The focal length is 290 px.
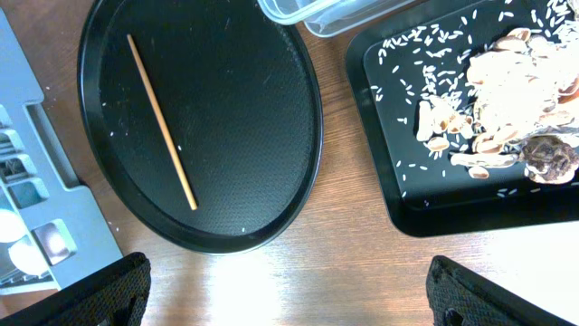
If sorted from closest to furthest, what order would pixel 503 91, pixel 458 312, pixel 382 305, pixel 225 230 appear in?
pixel 458 312 → pixel 503 91 → pixel 382 305 → pixel 225 230

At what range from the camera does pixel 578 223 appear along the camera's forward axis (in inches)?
9.77

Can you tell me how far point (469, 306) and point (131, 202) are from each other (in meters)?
0.47

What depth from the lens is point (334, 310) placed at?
37.5cm

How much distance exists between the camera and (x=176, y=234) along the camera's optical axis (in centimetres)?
43.1

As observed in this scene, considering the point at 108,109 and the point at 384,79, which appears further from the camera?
the point at 108,109

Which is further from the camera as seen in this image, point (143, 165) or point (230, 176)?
point (143, 165)

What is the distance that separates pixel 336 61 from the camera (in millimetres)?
289

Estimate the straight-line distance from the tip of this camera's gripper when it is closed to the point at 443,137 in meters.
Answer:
0.23

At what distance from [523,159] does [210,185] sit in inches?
13.21

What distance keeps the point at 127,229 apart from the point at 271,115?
350 millimetres

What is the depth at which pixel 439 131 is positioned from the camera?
0.27 meters

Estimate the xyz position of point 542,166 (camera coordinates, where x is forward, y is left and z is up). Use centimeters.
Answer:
(22.0, -19.4, -0.3)

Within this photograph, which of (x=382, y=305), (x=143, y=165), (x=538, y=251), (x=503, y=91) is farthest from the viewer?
(x=143, y=165)

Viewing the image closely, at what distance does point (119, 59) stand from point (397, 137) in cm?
36.7

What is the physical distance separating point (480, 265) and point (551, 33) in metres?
0.21

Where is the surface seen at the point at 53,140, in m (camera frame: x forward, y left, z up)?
(0.490, 0.393, 0.036)

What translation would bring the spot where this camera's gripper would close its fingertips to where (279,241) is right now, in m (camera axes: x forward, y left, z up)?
(0.284, 0.010, -0.067)

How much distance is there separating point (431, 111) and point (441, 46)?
0.181ft

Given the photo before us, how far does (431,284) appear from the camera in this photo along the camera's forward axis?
0.304 ft

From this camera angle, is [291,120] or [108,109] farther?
[108,109]

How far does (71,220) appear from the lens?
470mm

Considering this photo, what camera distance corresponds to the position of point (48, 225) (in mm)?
449

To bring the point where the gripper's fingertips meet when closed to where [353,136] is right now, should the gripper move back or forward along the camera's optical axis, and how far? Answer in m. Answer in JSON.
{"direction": "forward", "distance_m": 0.208}

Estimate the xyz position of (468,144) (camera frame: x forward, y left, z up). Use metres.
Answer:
(0.259, -0.161, 0.016)

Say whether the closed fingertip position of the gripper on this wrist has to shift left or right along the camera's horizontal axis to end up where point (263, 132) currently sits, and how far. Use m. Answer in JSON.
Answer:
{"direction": "left", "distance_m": 0.026}

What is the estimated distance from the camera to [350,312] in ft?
1.20
